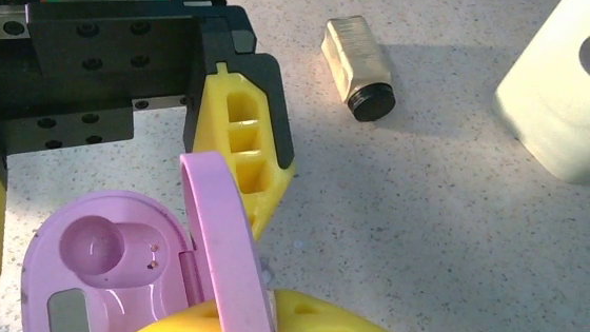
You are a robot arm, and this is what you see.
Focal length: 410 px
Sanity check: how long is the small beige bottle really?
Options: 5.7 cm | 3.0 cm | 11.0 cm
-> 11.0 cm
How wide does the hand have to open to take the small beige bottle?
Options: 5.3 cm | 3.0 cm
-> 5.3 cm
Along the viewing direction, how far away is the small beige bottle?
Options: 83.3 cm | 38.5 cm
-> 38.5 cm
